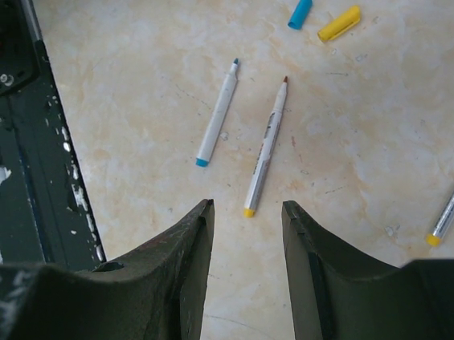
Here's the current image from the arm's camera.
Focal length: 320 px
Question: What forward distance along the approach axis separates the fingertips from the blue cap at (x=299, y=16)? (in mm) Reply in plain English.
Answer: The remaining forward travel before the fingers are even with the blue cap at (x=299, y=16) is 216 mm.

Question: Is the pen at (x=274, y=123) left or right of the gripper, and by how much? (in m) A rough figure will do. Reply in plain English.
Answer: Taken left-right from the claw, the pen at (x=274, y=123) is located 0.02 m to the right.

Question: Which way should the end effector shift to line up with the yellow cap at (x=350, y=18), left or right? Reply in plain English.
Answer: With the gripper as reference, the yellow cap at (x=350, y=18) sits to the right.

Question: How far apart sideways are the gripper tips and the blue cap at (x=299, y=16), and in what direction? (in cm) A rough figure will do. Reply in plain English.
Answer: The lateral shift required before the jaws line up with the blue cap at (x=299, y=16) is 4 cm to the right.

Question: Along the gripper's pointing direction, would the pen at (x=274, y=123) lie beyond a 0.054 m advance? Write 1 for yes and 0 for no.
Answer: 1

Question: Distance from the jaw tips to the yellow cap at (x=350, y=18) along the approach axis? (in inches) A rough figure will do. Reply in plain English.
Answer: The forward offset of the yellow cap at (x=350, y=18) from the gripper's fingertips along the tool axis is 8 in.

